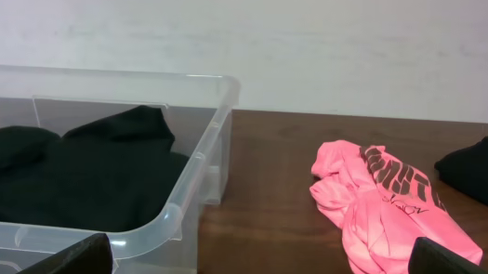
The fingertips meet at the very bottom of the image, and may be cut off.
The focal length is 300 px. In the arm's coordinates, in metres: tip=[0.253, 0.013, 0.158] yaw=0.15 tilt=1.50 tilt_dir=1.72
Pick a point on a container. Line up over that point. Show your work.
Container: pixel (55, 99)
Going straight down, the gripper lands: below the image
Gap right in the image ≈ -0.276 m
Gap up in the image ≈ 0.314 m
Image right, in the arm's axes = (cos(yaw), sin(yaw)) = (cos(0.15), sin(0.15)) = (0.989, 0.149)
Image up, in the arm's axes = (-sin(yaw), cos(yaw)) = (-0.149, 0.989)
Move = gap right · image right + gap up · image up = -0.276 · (0.989, 0.149) + 0.314 · (-0.149, 0.989) = (-0.320, 0.269) m
Target = tip + move = (0.253, 0.013) + (-0.320, 0.269) = (-0.067, 0.282) m
Distance to move = √((-0.320)² + 0.269²) = 0.418 m
Lined up to begin with (within 0.02 m)? 0.418 ≥ 0.02, so no
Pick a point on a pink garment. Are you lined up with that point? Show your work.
Pink garment: pixel (373, 193)
Going straight down, the gripper lands: below the image
Gap right in the image ≈ 0.120 m
Gap up in the image ≈ 0.201 m
Image right, in the arm's axes = (cos(yaw), sin(yaw)) = (cos(0.15), sin(0.15)) = (0.989, 0.149)
Image up, in the arm's axes = (-sin(yaw), cos(yaw)) = (-0.149, 0.989)
Move = gap right · image right + gap up · image up = 0.120 · (0.989, 0.149) + 0.201 · (-0.149, 0.989) = (0.089, 0.217) m
Target = tip + move = (0.253, 0.013) + (0.089, 0.217) = (0.342, 0.230) m
Distance to move = √(0.089² + 0.217²) = 0.235 m
Lined up (within 0.02 m)? 0.235 ≥ 0.02, so no
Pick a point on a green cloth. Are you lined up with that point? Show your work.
Green cloth: pixel (90, 179)
Going straight down, the gripper lands: below the image
Gap right in the image ≈ -0.175 m
Gap up in the image ≈ 0.184 m
Image right, in the arm's axes = (cos(yaw), sin(yaw)) = (cos(0.15), sin(0.15)) = (0.989, 0.149)
Image up, in the arm's axes = (-sin(yaw), cos(yaw)) = (-0.149, 0.989)
Move = gap right · image right + gap up · image up = -0.175 · (0.989, 0.149) + 0.184 · (-0.149, 0.989) = (-0.200, 0.156) m
Target = tip + move = (0.253, 0.013) + (-0.200, 0.156) = (0.053, 0.169) m
Distance to move = √((-0.200)² + 0.156²) = 0.254 m
Lined up (within 0.02 m)? 0.254 ≥ 0.02, so no
